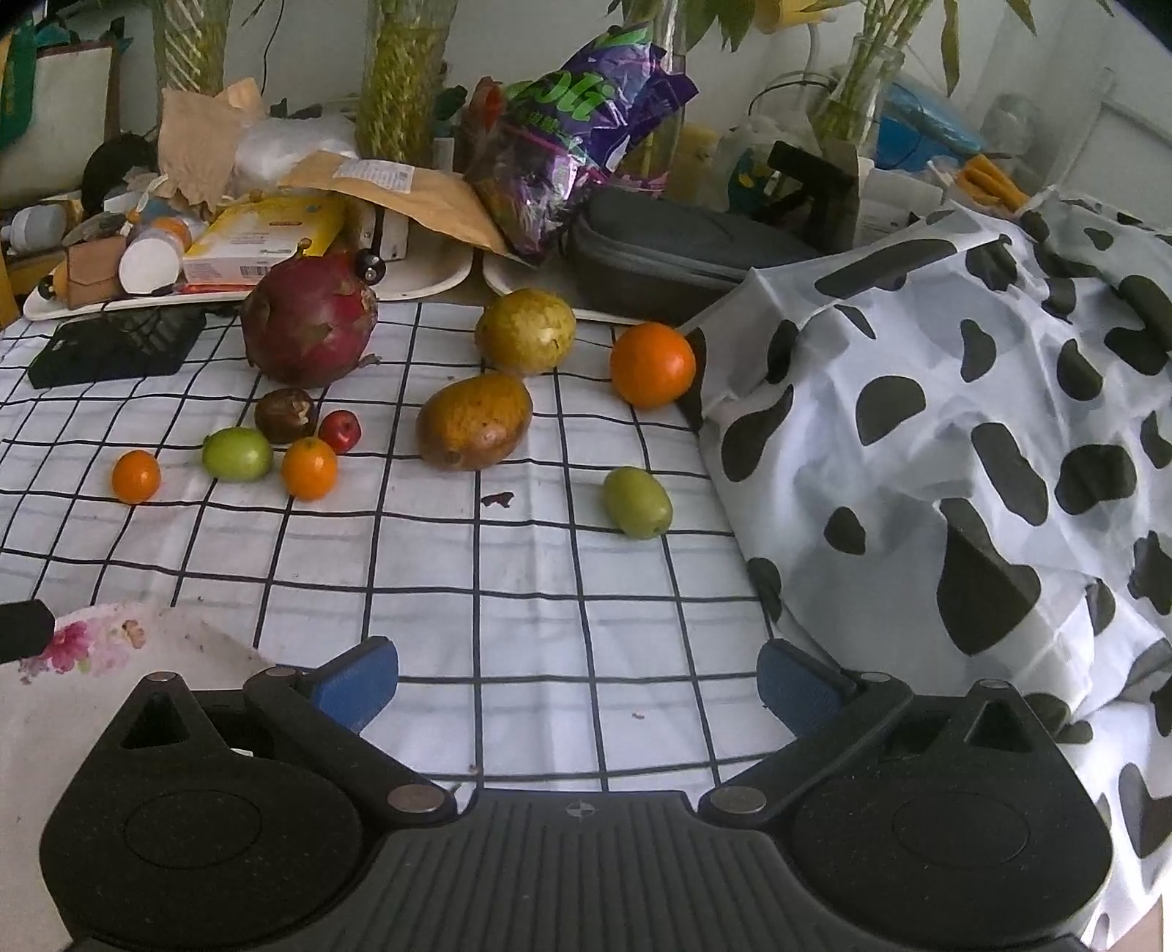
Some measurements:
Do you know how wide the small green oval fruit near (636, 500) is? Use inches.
1.5 in

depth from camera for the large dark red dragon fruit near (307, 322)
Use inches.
9.6 in

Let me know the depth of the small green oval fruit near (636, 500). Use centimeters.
25.8 cm

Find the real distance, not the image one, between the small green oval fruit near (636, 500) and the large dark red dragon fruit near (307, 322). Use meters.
0.189 m

